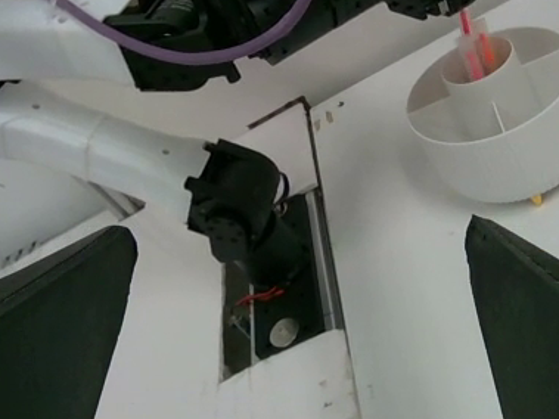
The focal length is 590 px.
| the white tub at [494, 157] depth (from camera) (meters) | 0.437 |
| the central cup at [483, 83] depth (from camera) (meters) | 0.439 |
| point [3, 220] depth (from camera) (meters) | 0.946 |
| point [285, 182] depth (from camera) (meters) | 0.678 |
